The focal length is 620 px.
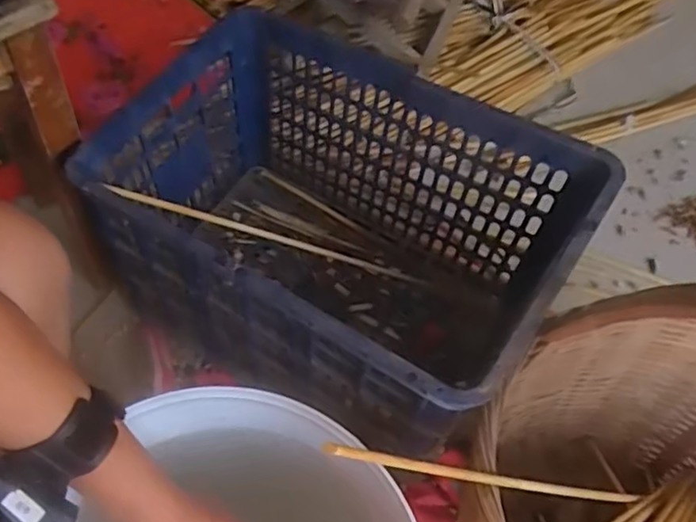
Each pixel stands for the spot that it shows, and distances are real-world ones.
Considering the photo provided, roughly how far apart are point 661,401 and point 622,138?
0.556m

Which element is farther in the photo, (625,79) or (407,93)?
(625,79)

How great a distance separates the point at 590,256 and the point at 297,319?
0.578m

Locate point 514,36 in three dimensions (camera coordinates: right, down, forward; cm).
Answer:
(28.5, -38.9, 122.8)

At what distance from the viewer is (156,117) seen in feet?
2.547

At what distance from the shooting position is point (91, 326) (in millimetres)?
862

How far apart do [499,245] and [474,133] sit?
17.4 centimetres

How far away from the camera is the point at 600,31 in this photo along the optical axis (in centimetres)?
132.7

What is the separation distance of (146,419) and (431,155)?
502 millimetres

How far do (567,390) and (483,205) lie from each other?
0.248m

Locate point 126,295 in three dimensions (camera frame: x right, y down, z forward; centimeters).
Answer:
(-32.5, 4.9, 87.6)

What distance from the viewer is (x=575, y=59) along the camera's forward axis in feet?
4.184

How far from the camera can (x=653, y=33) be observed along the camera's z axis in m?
1.357

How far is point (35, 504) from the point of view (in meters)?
0.320

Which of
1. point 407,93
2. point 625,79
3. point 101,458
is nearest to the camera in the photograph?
point 101,458

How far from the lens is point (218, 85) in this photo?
887mm

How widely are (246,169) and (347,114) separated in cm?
23.0

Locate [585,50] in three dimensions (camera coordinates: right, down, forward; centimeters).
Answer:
(42.7, -38.0, 129.6)

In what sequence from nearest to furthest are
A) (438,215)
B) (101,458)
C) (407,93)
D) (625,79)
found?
(101,458)
(407,93)
(438,215)
(625,79)

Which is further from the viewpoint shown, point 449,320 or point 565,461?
point 449,320

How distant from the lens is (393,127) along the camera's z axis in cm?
84.1

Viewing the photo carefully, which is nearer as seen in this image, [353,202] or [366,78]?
[366,78]

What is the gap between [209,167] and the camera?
2.953 feet
